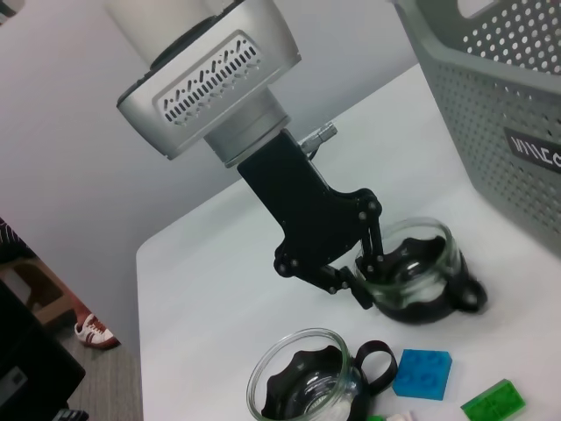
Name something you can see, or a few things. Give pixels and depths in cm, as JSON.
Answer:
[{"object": "teacup", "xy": [421, 281], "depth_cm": 36.4}]

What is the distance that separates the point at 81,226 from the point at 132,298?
0.154 meters

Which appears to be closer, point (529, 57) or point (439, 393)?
point (439, 393)

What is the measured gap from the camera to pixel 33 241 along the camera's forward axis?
816 mm

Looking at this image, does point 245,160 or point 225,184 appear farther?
point 225,184

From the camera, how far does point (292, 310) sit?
48.2cm

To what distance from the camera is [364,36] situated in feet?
2.608

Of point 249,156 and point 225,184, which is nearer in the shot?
point 249,156

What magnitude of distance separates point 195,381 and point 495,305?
262 millimetres

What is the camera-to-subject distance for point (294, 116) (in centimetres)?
82.4

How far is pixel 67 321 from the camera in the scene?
2.317 meters

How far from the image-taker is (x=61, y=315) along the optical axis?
7.556 ft

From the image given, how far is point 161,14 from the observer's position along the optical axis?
0.961 ft

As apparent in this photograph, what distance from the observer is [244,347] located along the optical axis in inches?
18.73

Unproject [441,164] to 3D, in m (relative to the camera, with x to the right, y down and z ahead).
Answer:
(0.159, -0.050, 0.545)

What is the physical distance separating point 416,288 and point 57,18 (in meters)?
0.587

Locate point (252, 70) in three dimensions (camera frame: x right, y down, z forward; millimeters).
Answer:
(-18, -76, 284)

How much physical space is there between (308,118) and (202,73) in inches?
22.06
